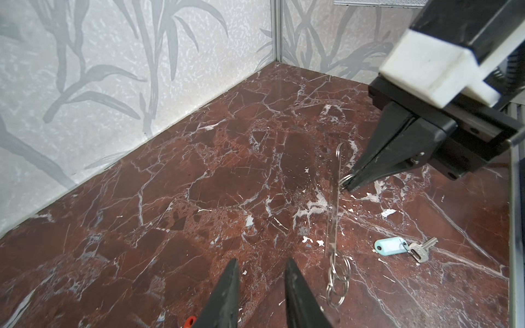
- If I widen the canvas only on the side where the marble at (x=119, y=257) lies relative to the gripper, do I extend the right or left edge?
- left
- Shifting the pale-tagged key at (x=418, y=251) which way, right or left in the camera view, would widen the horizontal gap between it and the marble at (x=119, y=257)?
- right
